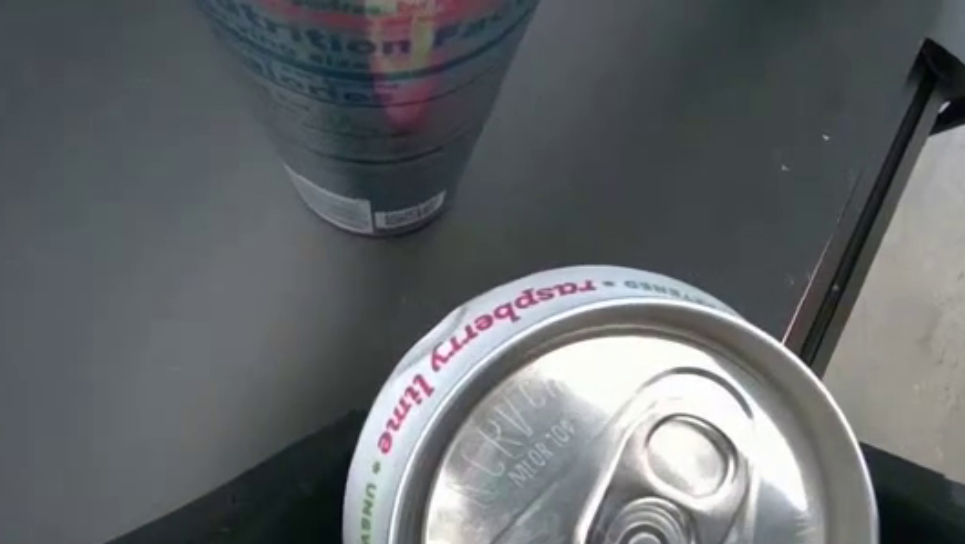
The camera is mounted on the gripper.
Prompt: After an up-down flip of the picture, where would the table edge rail at pixel <867, 201> sit relative to the silver-bodied can at pixel <365, 110>: right or left?
Response: Right.

Prompt: Splitting the image down the middle and listing items per half, on which half's list, left or right, does the table edge rail at pixel <867, 201> appear?
Response: Right.

